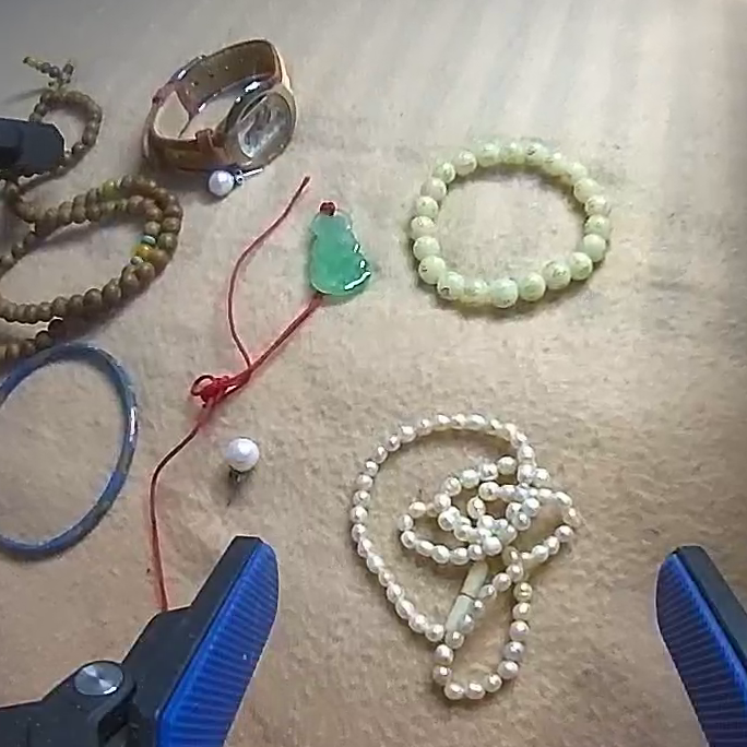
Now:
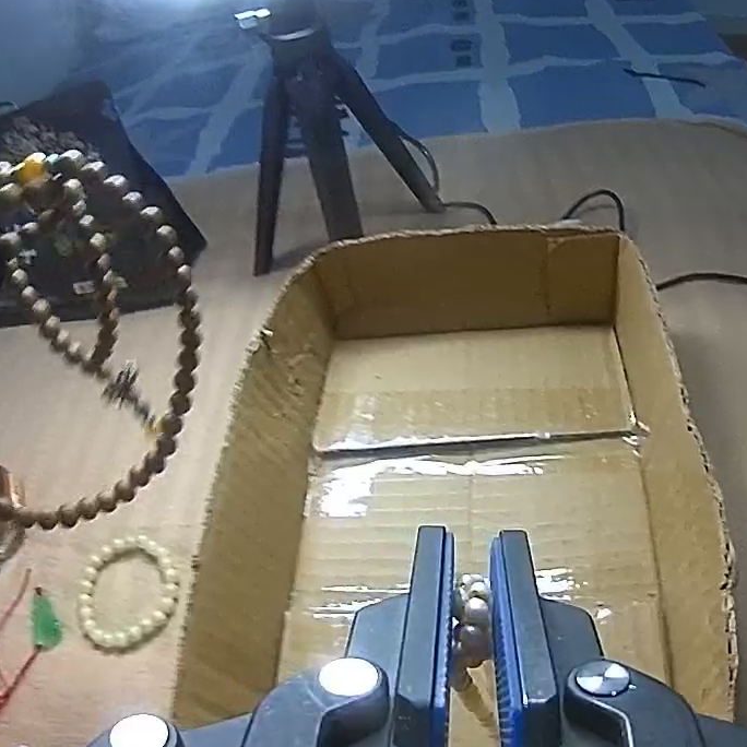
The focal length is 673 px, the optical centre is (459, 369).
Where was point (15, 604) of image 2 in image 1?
[274, 231]
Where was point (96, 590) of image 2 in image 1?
[443, 215]
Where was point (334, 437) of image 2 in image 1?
out of view
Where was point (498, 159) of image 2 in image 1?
out of view
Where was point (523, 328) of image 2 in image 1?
out of view
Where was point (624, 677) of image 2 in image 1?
on the gripper
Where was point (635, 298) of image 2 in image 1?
out of view
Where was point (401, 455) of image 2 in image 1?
out of view
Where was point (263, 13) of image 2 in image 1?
out of view
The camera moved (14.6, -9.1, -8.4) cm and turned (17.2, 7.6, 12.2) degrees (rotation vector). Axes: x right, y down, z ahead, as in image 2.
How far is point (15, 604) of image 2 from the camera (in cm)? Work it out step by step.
In image 1: (274, 231)
Lens distortion: too large to triangulate
Estimated depth: about 28.3 cm
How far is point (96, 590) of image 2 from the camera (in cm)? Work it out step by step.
In image 1: (443, 215)
Lens distortion: too large to triangulate
Estimated depth: about 28.8 cm
